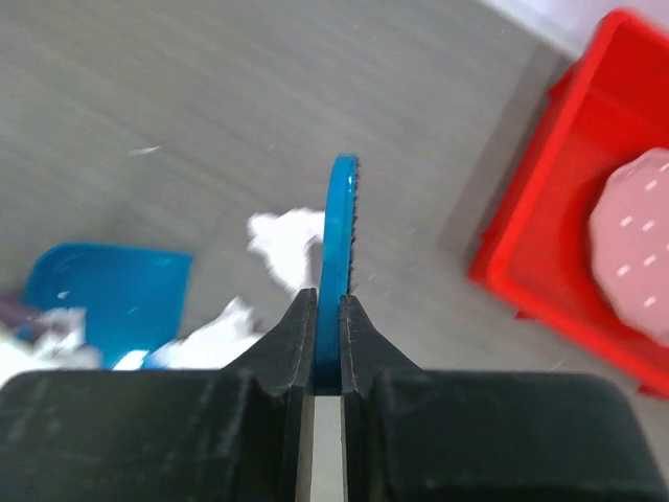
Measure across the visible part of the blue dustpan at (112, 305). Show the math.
Physical size ~ 12.6 cm
Opposite edges: (23, 294), (180, 315)
Size in pixels = sqrt((180 - 23)**2 + (315 - 294)**2) = 158 px
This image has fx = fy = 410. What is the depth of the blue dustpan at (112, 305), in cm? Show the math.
Distance = focal length * physical size / size in pixels = 410 * 12.6 / 158 = 32.7 cm
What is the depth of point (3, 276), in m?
0.334
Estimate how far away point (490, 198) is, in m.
0.406
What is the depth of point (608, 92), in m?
0.426
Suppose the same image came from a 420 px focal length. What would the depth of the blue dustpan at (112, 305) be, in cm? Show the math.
Distance = focal length * physical size / size in pixels = 420 * 12.6 / 158 = 33.5 cm
